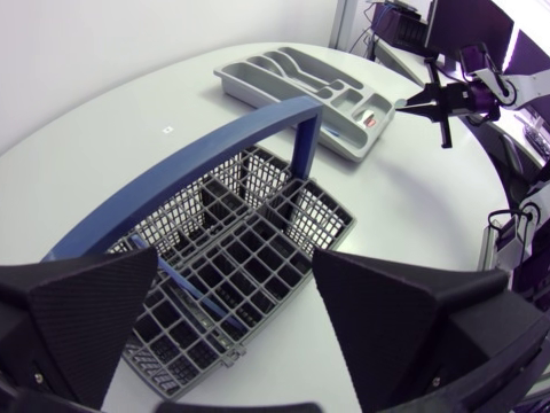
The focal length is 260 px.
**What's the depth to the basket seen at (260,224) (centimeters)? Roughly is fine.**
Close to 23 centimetres.

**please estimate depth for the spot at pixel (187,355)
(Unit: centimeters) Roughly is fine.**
Its depth is about 15 centimetres.

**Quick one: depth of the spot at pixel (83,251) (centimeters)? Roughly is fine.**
It's 9 centimetres away.

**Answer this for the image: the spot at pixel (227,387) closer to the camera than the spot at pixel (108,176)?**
Yes.

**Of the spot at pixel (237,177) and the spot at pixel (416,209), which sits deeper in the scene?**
The spot at pixel (416,209) is deeper.

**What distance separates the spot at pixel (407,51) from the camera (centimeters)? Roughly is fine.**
Around 109 centimetres.

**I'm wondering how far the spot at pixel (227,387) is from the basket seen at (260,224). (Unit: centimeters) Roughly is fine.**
Straight line: 18 centimetres.

